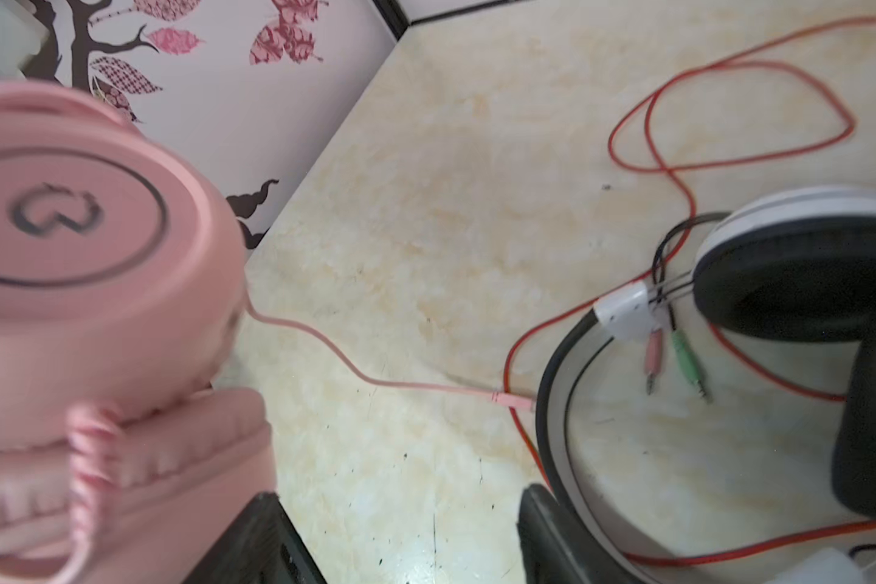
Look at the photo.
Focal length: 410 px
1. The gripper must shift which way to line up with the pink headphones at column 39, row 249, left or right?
Left
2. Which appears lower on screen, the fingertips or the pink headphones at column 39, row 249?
The fingertips
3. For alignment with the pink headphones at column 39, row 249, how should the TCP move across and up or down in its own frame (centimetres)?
8.8 cm to the left and 4.6 cm up
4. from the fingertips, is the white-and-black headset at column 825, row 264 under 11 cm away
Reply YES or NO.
NO
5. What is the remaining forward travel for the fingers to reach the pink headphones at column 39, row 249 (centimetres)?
3.4 cm
